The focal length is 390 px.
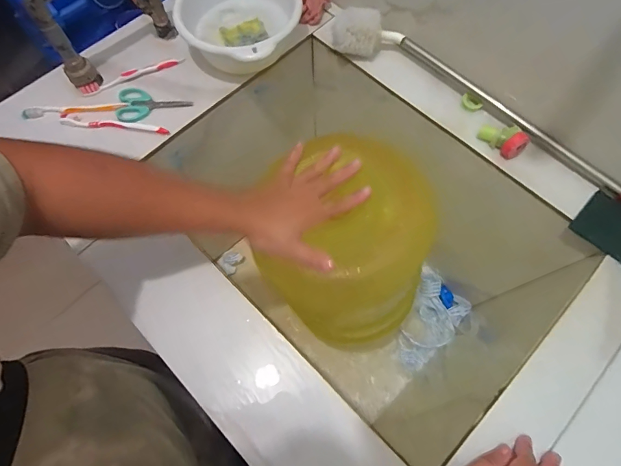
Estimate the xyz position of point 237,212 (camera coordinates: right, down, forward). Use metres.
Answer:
(-0.085, -0.023, 0.441)

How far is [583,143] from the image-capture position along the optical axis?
595 millimetres

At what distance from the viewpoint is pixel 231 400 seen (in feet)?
1.56

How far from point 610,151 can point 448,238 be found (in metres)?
0.42

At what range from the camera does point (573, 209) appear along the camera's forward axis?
0.57 m

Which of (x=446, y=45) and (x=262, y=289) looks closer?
(x=446, y=45)

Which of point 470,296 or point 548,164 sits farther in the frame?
point 470,296

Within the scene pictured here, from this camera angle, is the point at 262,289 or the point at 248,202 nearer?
the point at 248,202

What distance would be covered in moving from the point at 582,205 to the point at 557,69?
7.62 inches

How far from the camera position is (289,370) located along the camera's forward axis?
486mm

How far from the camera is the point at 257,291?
94.1cm

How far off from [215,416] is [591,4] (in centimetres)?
67.4

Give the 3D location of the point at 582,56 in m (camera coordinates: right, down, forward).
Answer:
(0.352, -0.229, 0.518)

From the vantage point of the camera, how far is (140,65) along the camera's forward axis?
661mm

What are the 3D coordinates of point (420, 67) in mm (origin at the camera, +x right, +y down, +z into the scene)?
(187, -285, 676)

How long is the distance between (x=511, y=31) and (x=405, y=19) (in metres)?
0.18

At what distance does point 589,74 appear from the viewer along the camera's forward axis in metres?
0.53

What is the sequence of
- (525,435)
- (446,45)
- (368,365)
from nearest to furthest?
1. (525,435)
2. (446,45)
3. (368,365)

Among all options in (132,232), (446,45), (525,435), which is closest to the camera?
(132,232)

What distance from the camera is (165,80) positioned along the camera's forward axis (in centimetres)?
66.8

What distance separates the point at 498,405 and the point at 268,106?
0.60 meters

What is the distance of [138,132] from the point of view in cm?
61.7

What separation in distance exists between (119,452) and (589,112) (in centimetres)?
69.9
